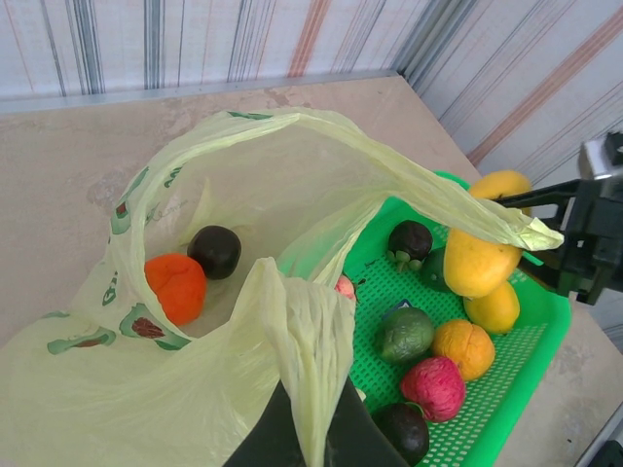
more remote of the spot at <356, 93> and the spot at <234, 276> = the spot at <356, 93>
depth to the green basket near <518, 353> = 46.1 cm
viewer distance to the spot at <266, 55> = 65.0 cm
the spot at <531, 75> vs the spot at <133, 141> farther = the spot at <531, 75>
